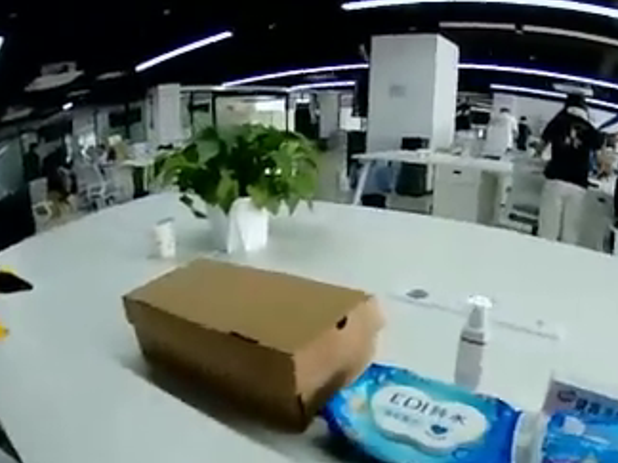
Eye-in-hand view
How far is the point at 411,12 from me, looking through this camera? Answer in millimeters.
4900 mm.

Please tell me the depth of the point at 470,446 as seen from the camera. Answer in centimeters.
27.5 cm.

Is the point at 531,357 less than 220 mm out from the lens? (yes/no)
No.

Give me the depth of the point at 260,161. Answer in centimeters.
86.4 cm.

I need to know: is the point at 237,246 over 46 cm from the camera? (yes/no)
Yes.

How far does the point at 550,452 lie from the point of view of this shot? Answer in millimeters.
236 mm.

